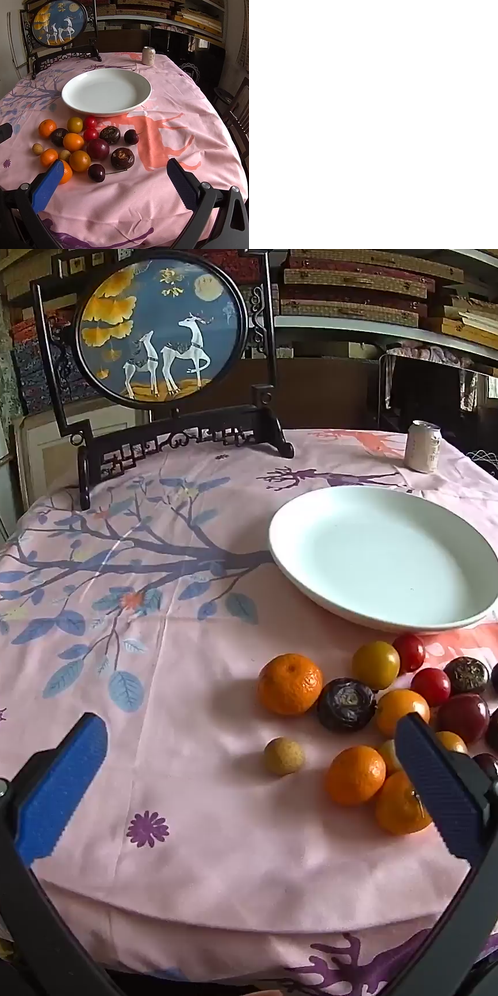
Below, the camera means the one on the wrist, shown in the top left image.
- What is the depth value of the empty plate seen at 70,98? Round it. Tell me briefly.
- Close to 31cm.
- Is it more than 10cm from the camera to the spot at pixel 208,116?
- Yes
- Give the depth of the table seen at 188,145 relative to the camera. Round it. Tell me briefly.
- Maybe 23cm.
- I want to know how far the table seen at 188,145 is from the empty plate seen at 70,98. Round it. Tell me briefly.
- approx 32cm
- For this image, determine the depth of the spot at pixel 144,24. Round it. Tell me briefly.
- Close to 102cm.
- Depth-wise, the spot at pixel 157,112 or the spot at pixel 208,201: which comes first? Tell me briefly.
- The spot at pixel 208,201 is nearer.
- Not the pixel distance, the real one: how far is the spot at pixel 208,116 from the spot at pixel 208,129? Round it. Tell me briefly.
- Around 5cm, point to point.
- Estimate the camera's range to the spot at pixel 150,181. Round it. Tell me briefly.
- 17cm or so.
